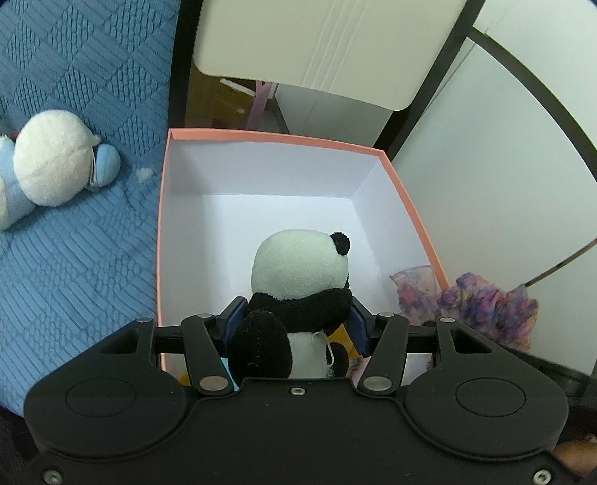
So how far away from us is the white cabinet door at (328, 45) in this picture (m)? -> 0.268m, roughly.
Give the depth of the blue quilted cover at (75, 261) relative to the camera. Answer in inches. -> Roughly 11.0in.
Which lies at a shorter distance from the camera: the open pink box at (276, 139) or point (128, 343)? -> Going with point (128, 343).
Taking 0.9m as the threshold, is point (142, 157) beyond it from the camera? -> no
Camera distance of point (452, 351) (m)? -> Estimated at 0.068m.
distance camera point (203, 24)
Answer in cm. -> Looks like 21.5cm.
